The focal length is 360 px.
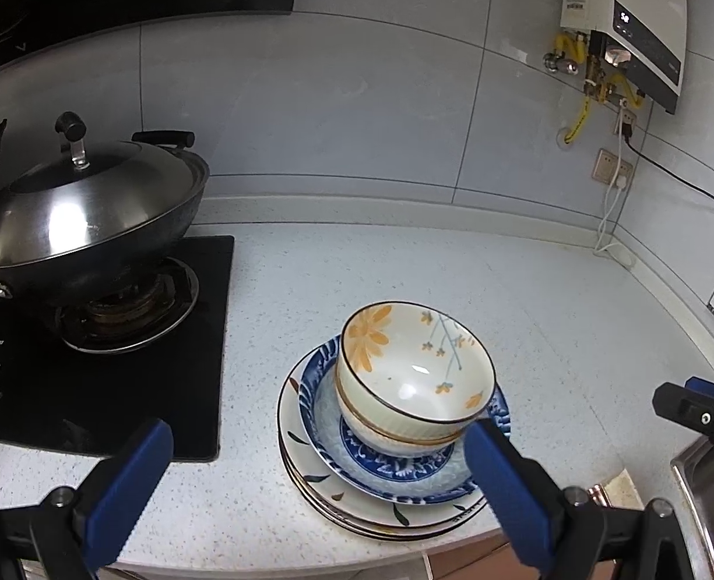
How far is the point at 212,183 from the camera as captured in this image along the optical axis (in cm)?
59.2

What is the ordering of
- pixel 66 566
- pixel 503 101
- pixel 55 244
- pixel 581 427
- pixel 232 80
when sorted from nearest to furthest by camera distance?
pixel 66 566 < pixel 55 244 < pixel 581 427 < pixel 232 80 < pixel 503 101

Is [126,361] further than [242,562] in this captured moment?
Yes

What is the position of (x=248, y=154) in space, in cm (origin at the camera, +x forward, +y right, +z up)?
(58.0, -18.5, 24.0)

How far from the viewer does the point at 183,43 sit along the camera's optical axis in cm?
43.3

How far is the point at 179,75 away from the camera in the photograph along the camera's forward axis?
463 millimetres

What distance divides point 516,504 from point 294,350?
13.51 inches

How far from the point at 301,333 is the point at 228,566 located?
27.4 cm

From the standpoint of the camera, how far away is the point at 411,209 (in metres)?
0.707

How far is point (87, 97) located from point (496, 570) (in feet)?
3.919

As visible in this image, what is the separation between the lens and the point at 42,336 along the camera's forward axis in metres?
0.328

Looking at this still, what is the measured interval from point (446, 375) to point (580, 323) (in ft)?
1.323

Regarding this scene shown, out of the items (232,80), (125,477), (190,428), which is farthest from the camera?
(232,80)

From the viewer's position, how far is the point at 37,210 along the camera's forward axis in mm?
229

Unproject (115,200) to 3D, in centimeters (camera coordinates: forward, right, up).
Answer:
(26.8, -21.7, 8.7)

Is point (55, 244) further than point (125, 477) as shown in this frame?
Yes

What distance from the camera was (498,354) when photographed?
0.444 metres

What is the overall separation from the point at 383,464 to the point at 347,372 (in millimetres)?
97

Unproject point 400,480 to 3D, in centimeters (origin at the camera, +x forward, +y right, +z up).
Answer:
(25.2, 3.7, -14.7)

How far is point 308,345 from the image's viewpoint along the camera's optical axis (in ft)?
1.344

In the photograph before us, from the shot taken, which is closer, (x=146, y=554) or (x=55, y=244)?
(x=146, y=554)

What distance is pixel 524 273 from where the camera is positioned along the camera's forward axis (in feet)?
2.120

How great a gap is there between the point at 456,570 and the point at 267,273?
0.836 metres
